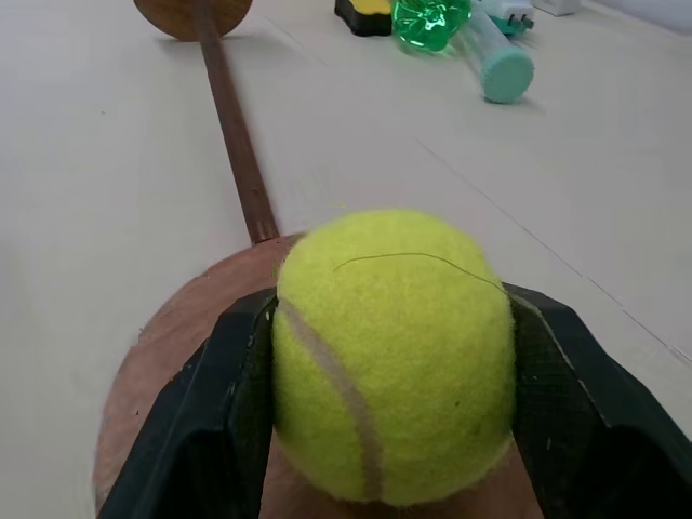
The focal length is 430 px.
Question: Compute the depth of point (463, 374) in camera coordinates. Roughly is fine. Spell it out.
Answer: Seventy-two millimetres

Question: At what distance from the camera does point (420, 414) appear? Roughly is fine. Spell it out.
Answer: Seventy millimetres

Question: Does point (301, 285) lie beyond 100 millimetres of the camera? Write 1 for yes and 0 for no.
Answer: 0

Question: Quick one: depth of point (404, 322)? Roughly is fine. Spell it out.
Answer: Seventy-two millimetres

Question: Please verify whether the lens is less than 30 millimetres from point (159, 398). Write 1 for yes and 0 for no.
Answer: 0

